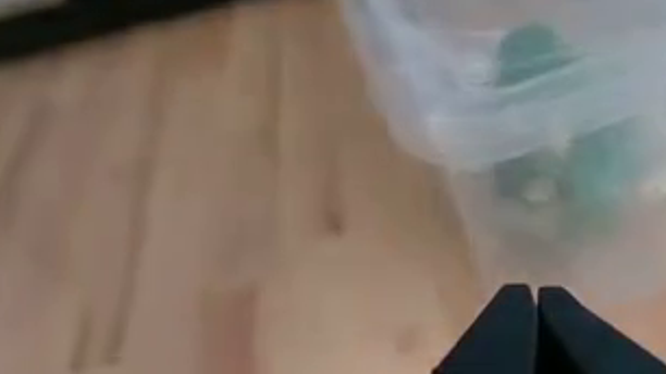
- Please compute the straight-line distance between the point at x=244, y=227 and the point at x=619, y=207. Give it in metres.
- 0.243 m
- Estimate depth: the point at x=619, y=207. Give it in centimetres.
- 28.7 cm
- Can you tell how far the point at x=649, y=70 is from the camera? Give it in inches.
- 8.8 in
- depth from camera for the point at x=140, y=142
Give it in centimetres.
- 56.0 cm
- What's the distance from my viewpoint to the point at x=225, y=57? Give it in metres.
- 0.619 m
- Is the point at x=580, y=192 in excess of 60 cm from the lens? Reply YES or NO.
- NO
